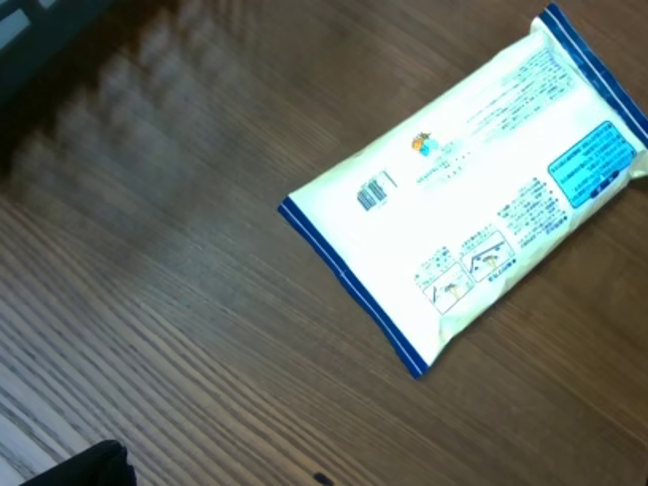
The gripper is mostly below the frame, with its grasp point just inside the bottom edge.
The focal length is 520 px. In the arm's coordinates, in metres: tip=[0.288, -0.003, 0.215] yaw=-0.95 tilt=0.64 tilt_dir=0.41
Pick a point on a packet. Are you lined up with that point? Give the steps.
Packet: pixel (439, 215)
Where the gripper would land if lowered vertically: (329, 403)
Offset right in the image ~ 0.064 m
Offset up in the image ~ 0.117 m
Image right, in the arm's axes = (cos(yaw), sin(yaw)) = (cos(-0.95), sin(-0.95)) = (0.582, -0.813)
Image up, in the arm's axes = (-sin(yaw), cos(yaw)) = (0.813, 0.582)
Move = offset right * image right + offset up * image up = 0.064 * (0.582, -0.813) + 0.117 * (0.813, 0.582) = (0.132, 0.016) m
New position = tip + move = (0.288, -0.003) + (0.132, 0.016) = (0.420, 0.013) m
Distance to move = sqrt(0.132**2 + 0.016**2) = 0.133 m
Lined up (within 0.02 m)? 0.133 >= 0.02, so no
